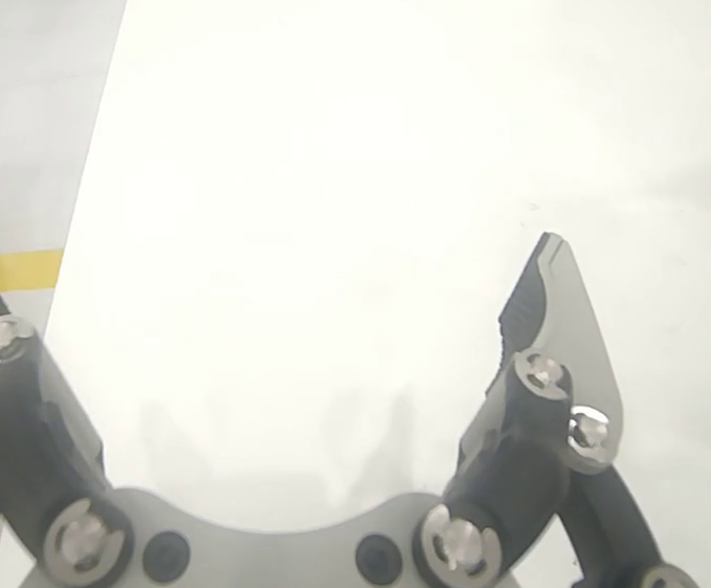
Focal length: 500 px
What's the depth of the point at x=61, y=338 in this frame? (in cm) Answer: Maybe 28.2 centimeters.
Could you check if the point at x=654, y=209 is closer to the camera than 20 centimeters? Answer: no
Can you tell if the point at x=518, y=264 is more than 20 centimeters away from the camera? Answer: yes
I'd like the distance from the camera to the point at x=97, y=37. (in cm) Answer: 138.4 centimeters.
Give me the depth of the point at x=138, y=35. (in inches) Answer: Close to 15.9 inches.
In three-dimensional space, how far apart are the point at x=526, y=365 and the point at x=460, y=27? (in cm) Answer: approx 37.6 centimeters
